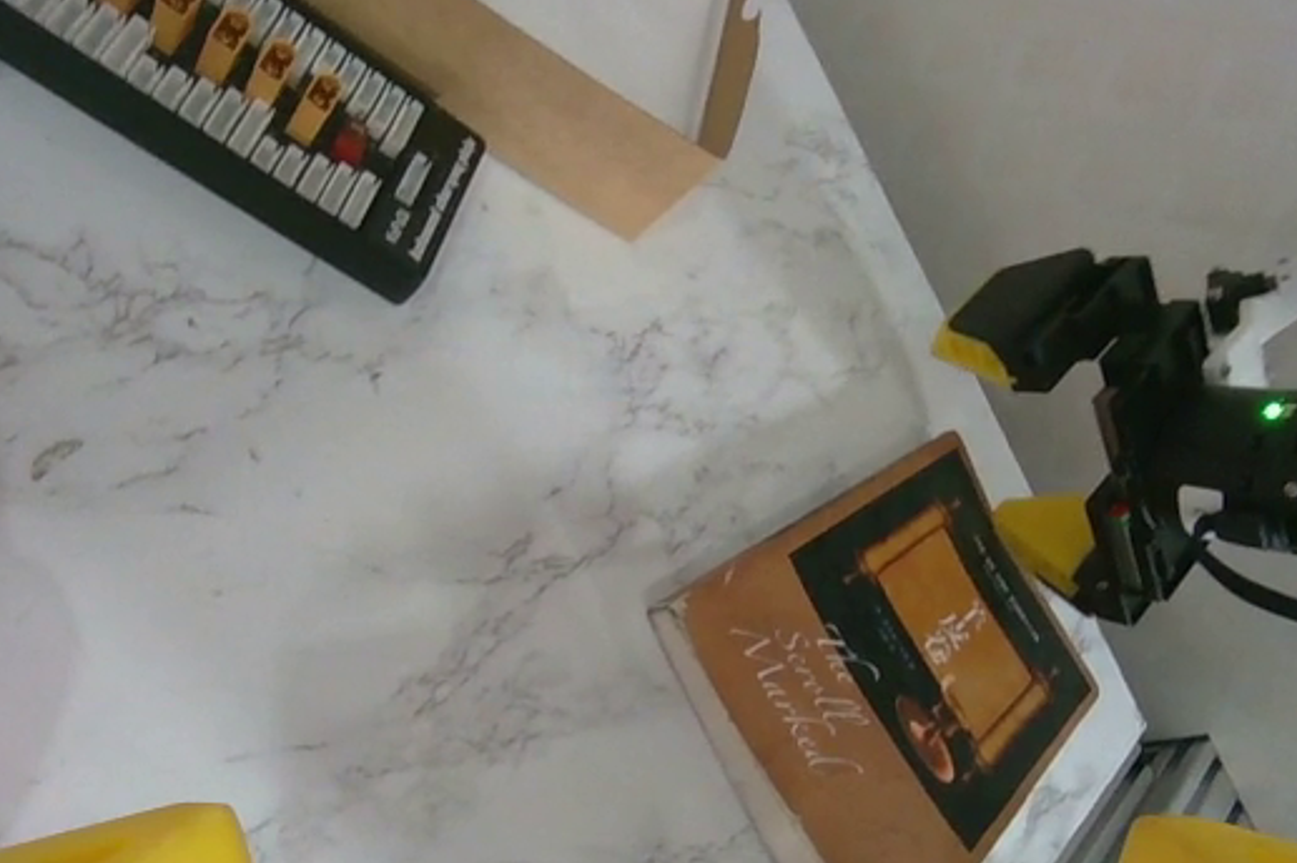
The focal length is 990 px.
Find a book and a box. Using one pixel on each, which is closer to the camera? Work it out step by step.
Book: pixel (879, 688), depth: about 38.3 cm
Box: pixel (590, 124), depth: about 33.5 cm
Comparison: 33.5 < 38.3
Closer: box
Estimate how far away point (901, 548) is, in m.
0.421
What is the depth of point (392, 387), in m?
0.308
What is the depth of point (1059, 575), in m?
0.427
